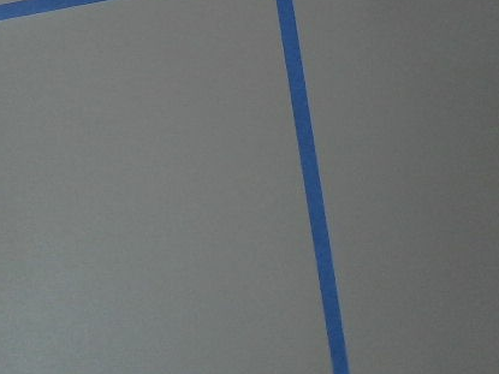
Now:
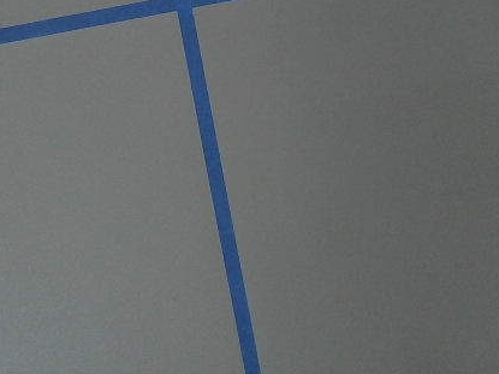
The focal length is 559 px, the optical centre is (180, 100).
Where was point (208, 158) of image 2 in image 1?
[300, 126]
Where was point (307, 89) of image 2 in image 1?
[410, 56]
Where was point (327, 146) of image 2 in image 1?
[430, 117]
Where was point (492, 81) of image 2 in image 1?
out of view
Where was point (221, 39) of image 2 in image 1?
[318, 0]
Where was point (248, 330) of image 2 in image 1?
[336, 307]
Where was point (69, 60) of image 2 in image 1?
[157, 22]
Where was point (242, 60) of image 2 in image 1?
[340, 24]
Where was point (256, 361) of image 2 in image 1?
[344, 340]
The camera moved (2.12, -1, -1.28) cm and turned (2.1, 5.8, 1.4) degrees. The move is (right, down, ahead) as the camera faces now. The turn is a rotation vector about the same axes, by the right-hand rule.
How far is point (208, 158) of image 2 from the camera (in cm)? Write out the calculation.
Same point in image 1: (300, 126)
Lens distortion: small
Corrected for the turn = (300, 126) rotated by (-2.1, -5.8, -1.4) degrees = (243, 144)
Shift in x = 243 − 208 = 35 px
Pixels from centre = 243 − 180 = 63 px
Depth = (focal length × move right − pixels from centre × move ahead) ÷ shift = (559 × 2.12 − 63 × (-1.28)) ÷ 35 = (1185.08 − (-80.64)) ÷ 35 = 1265.72 ÷ 35 = 36.2 cm
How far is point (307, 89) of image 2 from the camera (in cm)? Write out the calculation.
Same point in image 1: (410, 56)
Lens distortion: small
Corrected for the turn = (410, 56) rotated by (-2.1, -5.8, -1.4) degrees = (345, 73)
Shift in x = 345 − 307 = 38 px
Pixels from centre = 345 − 180 = 165 px
Depth = (focal length × move right − pixels from centre × move ahead) ÷ shift = (559 × 2.12 − 165 × (-1.28)) ÷ 38 = (1185.08 − (-211.2)) ÷ 38 = 1396.28 ÷ 38 = 36.7 cm
